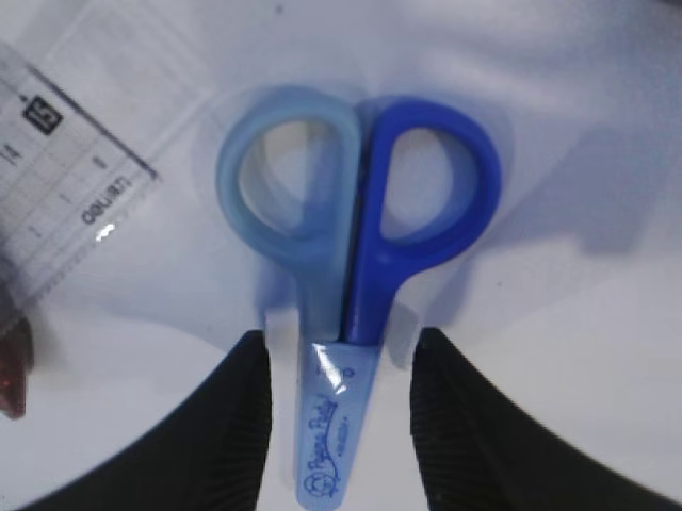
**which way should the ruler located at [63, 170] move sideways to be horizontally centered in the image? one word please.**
right

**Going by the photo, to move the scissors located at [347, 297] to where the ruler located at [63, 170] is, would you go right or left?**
left

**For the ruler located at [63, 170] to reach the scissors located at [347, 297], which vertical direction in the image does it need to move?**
down

